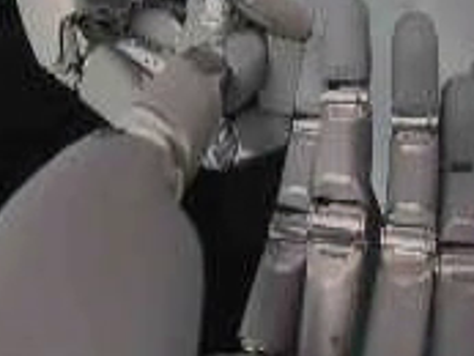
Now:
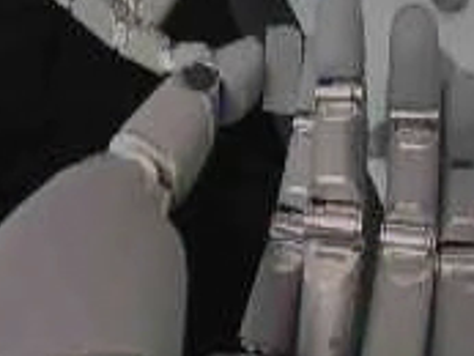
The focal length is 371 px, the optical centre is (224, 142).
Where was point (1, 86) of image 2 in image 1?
[14, 81]
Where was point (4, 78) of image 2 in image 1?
[18, 73]
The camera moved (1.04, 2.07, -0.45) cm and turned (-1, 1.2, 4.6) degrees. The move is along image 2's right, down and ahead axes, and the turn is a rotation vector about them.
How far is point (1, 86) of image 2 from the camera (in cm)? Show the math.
Same point in image 1: (14, 81)
Lens distortion: too large to triangulate
Estimated depth: about 91.9 cm
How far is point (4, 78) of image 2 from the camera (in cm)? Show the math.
Same point in image 1: (18, 73)
Lens distortion: too large to triangulate
Estimated depth: about 93.3 cm
